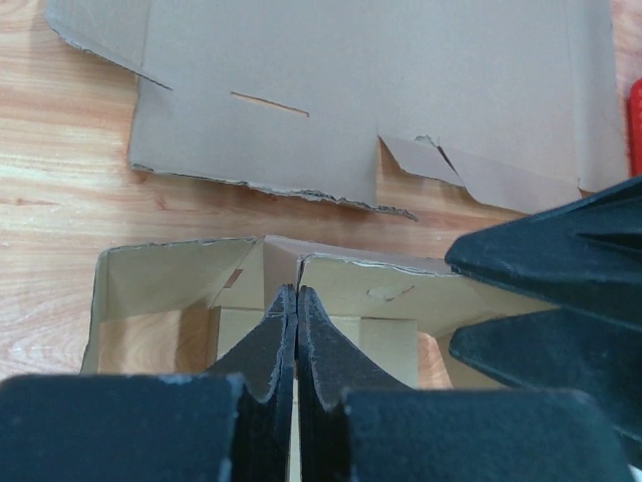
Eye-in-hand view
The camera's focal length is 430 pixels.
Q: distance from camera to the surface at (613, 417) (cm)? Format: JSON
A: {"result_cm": 15.0}
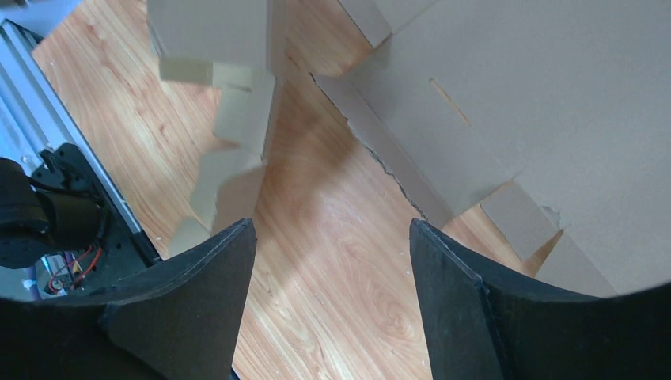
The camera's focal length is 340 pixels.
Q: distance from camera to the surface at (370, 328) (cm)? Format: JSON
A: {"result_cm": 32.0}
